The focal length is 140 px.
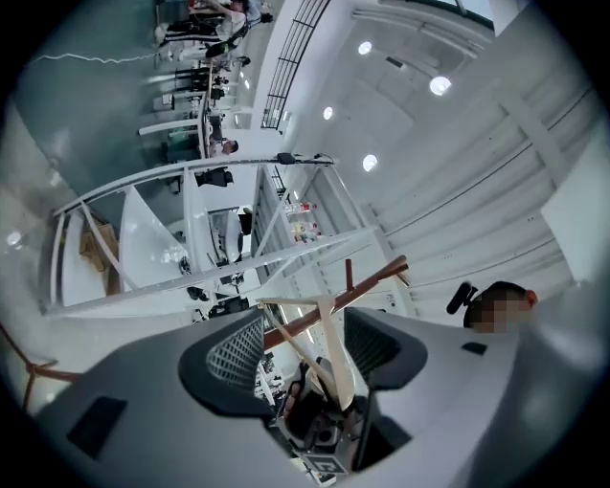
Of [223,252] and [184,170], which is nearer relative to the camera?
[184,170]

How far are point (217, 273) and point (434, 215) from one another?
175.6 cm

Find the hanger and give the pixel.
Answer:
(329, 334)

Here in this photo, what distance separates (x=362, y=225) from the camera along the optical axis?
0.843 meters

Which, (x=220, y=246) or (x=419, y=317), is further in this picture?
(x=419, y=317)

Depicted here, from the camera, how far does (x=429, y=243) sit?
4.073 feet

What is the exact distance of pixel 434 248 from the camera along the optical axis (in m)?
1.206

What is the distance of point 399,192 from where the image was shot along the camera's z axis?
1391 millimetres

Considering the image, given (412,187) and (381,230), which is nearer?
(412,187)

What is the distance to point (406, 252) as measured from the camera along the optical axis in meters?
1.503

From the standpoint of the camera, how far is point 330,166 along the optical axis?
0.972m

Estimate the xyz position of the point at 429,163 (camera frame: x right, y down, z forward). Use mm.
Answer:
(1173, -759, 1002)

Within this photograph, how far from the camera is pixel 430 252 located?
4.098 ft

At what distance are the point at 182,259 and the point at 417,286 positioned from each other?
8.136ft

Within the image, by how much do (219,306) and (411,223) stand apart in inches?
136.36

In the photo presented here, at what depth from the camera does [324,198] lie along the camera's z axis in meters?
1.039

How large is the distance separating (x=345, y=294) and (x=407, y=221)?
59.64 inches

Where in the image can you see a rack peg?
[372, 278]

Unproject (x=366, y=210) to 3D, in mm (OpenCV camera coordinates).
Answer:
(783, -422, 1742)
